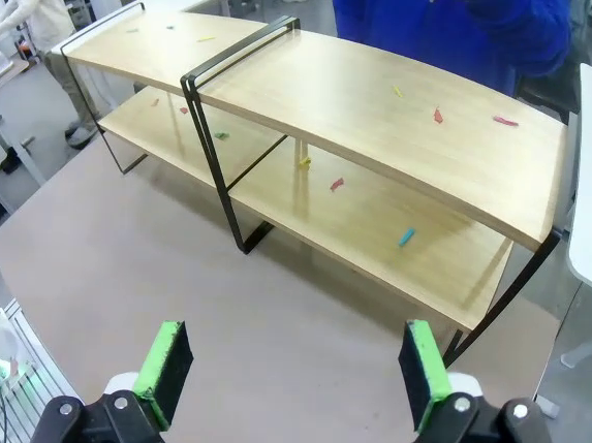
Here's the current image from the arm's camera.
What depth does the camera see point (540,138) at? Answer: The camera is 32.5 cm from point (540,138).
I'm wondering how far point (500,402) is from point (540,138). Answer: Estimated: 39.6 cm.
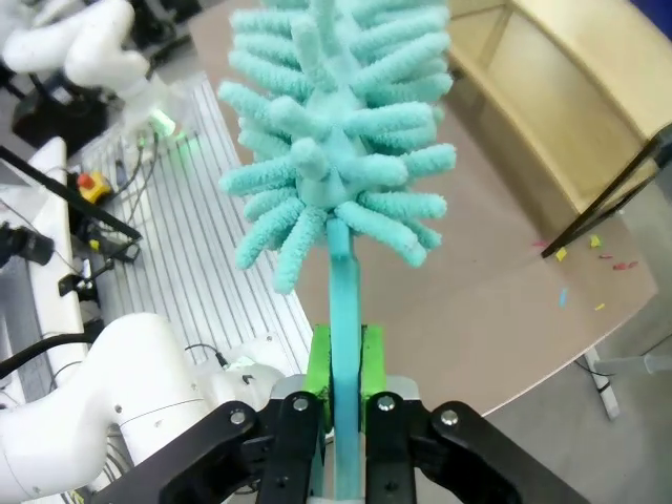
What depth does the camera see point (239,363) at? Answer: The camera is 72.1 cm from point (239,363).
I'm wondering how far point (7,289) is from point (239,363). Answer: Estimated: 73.4 cm.
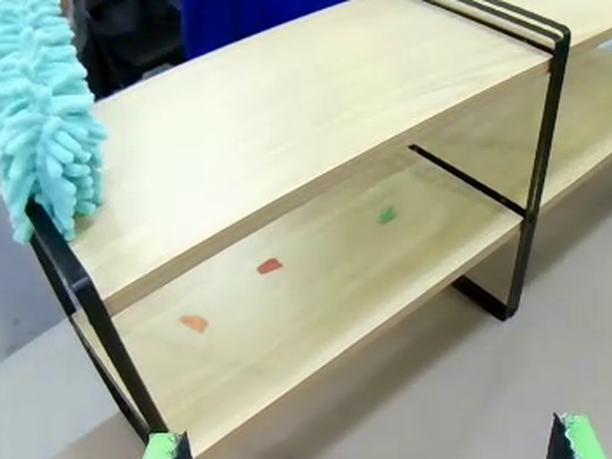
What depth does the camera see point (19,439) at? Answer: The camera is 158.3 cm from point (19,439).
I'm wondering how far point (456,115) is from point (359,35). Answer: Estimated: 12.9 cm.
